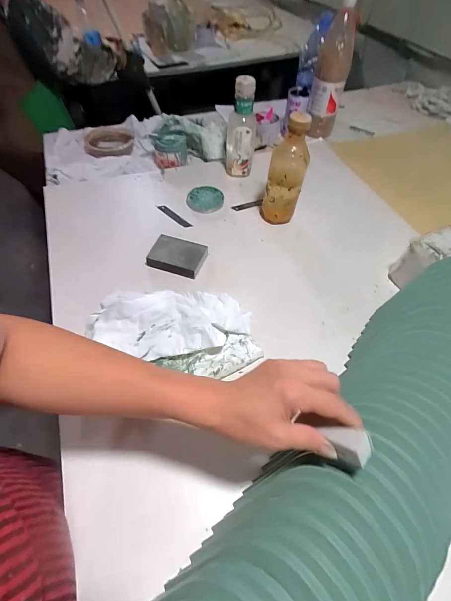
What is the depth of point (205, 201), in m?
0.69
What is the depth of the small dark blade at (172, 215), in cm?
66.9
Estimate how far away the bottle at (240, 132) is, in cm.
69.5
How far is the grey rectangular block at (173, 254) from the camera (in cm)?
58.3
